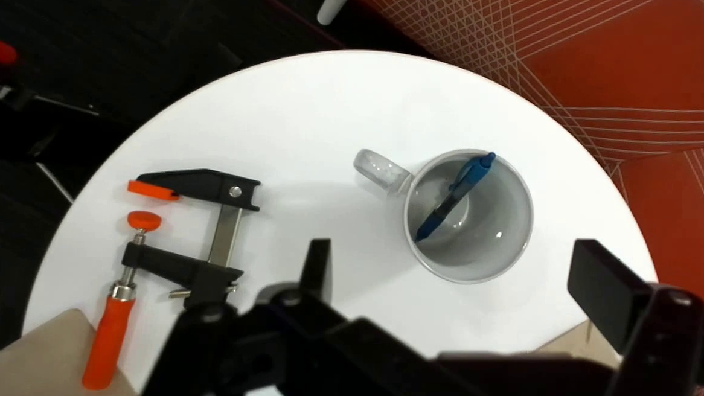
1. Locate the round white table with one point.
(363, 101)
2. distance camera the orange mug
This image doesn't seem to have an orange mug in it.
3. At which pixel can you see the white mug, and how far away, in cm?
(499, 243), 31.5 centimetres
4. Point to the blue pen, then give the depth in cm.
(453, 198), 31.9 centimetres
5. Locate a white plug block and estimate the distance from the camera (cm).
The camera can't see the white plug block from here.
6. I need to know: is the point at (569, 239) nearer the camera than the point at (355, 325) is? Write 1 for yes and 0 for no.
0
